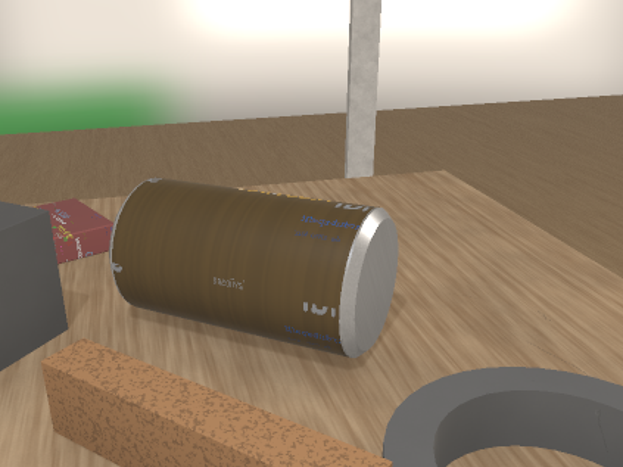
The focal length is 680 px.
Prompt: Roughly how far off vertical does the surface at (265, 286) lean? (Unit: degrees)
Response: 10 deg

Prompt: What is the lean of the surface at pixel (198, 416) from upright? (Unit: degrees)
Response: 90 deg

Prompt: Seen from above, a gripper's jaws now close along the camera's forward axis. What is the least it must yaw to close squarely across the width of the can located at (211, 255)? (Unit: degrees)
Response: 23 deg

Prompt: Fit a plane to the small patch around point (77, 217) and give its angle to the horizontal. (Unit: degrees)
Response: 0 deg

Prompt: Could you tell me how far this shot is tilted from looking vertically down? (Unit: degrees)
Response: 69 deg

